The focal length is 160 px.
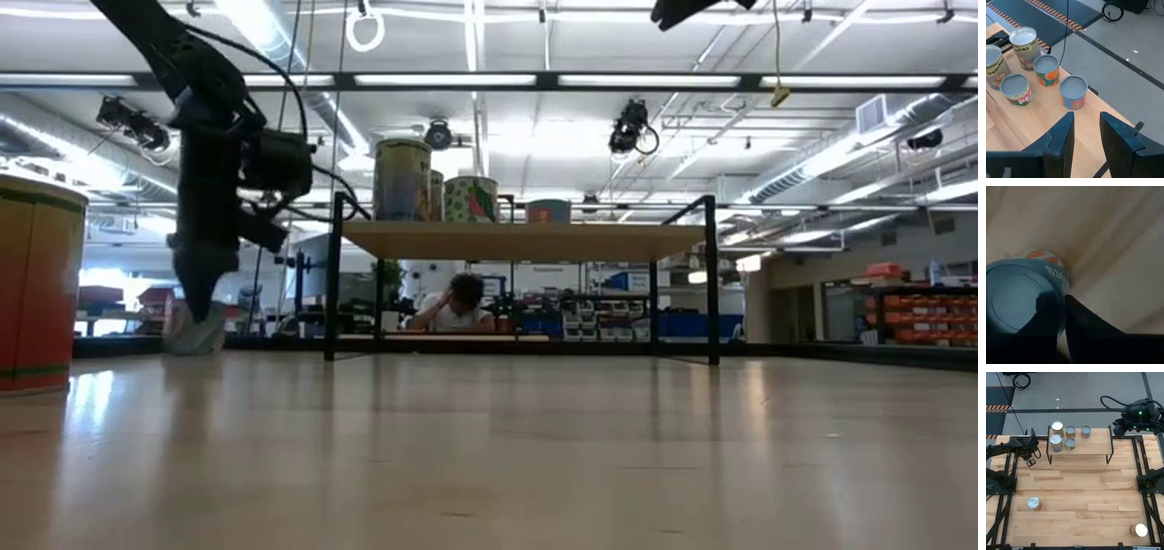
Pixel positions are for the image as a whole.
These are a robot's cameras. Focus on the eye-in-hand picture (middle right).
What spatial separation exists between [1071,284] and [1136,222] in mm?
72

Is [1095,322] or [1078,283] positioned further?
[1078,283]

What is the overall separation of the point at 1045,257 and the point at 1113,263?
0.057 m

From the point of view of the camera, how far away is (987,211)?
14.4 centimetres

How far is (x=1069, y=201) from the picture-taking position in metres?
0.130

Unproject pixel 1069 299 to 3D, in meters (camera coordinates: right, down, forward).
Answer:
(-0.004, 0.015, 0.099)

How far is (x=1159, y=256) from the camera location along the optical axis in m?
0.132

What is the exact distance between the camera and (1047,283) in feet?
0.327

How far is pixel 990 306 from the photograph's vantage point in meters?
0.107

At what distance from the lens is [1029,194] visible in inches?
5.22

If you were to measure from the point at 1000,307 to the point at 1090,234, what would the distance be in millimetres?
91

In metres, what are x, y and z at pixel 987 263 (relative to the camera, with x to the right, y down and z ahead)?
(-0.096, -0.013, 0.162)

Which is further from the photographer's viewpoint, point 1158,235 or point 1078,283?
point 1078,283

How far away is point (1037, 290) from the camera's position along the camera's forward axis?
10.2 cm

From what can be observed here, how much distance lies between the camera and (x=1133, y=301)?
0.481 ft

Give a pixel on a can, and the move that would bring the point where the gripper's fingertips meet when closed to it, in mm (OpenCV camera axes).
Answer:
(1014, 302), offset (-33, -1, -4)

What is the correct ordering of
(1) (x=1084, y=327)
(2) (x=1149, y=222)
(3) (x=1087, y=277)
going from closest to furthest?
(1) (x=1084, y=327)
(2) (x=1149, y=222)
(3) (x=1087, y=277)

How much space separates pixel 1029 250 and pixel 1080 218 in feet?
0.172
